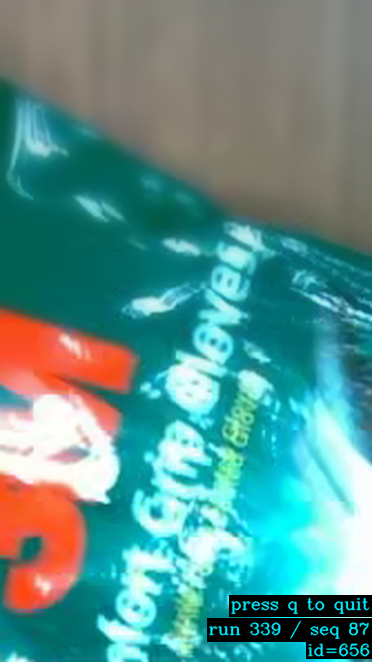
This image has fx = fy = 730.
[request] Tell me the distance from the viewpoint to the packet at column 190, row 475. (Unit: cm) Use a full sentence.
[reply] From the viewpoint of this photo, the packet at column 190, row 475 is 15.9 cm away.
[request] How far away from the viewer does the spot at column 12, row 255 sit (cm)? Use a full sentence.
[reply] In this image, the depth of the spot at column 12, row 255 is roughly 15.5 cm.
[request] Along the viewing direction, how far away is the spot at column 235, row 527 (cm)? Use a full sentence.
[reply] The picture puts the spot at column 235, row 527 at a depth of 16.1 cm.
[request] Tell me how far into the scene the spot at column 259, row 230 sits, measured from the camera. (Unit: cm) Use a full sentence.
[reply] From the lens, the spot at column 259, row 230 is about 17.3 cm away.
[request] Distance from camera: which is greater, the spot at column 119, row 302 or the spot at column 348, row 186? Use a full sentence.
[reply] Between the spot at column 119, row 302 and the spot at column 348, row 186, the more distant from the lens is the spot at column 348, row 186.
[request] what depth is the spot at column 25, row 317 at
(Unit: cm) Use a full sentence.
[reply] The camera is separated from the spot at column 25, row 317 by 15.4 cm.
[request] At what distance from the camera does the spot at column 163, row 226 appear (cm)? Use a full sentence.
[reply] The camera depth at the spot at column 163, row 226 is 16.6 cm.
